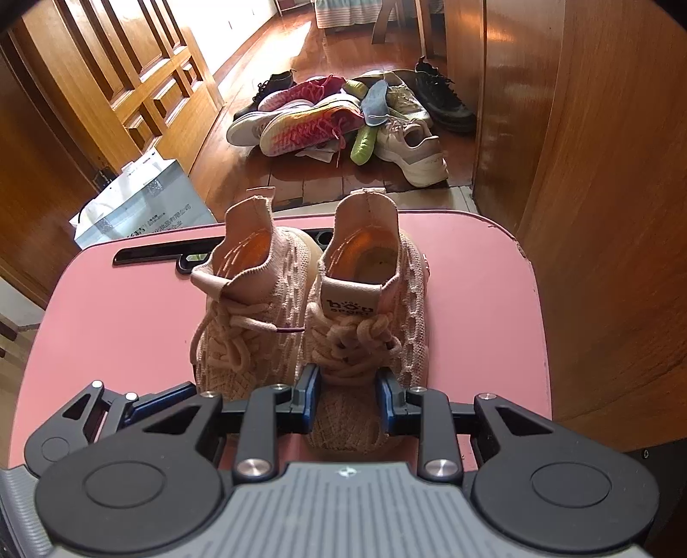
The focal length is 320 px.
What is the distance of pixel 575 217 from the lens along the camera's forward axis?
0.19 m

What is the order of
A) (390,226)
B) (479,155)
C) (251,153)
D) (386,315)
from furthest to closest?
1. (251,153)
2. (479,155)
3. (390,226)
4. (386,315)

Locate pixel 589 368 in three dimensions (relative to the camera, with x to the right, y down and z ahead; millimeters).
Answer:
(183, 54, 185)

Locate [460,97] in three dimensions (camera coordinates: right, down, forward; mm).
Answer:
(329, -573, 752)

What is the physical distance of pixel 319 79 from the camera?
824 mm

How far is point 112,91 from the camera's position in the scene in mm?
480

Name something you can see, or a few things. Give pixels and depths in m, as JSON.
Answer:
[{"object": "table", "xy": [120, 309], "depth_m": 0.276}]

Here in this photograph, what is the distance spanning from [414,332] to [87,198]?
710mm

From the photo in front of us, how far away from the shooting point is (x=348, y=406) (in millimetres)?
155

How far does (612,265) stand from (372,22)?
2.12 m

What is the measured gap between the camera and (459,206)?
594mm

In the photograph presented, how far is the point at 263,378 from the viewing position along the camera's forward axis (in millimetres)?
169

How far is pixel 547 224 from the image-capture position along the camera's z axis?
236 millimetres

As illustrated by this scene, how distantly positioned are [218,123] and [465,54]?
0.93 metres

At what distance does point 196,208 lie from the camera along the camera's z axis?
48.7cm

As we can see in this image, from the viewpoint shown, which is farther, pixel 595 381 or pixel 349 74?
pixel 349 74

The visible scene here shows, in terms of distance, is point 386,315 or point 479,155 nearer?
point 386,315

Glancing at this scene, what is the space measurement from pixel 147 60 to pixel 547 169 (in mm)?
1008
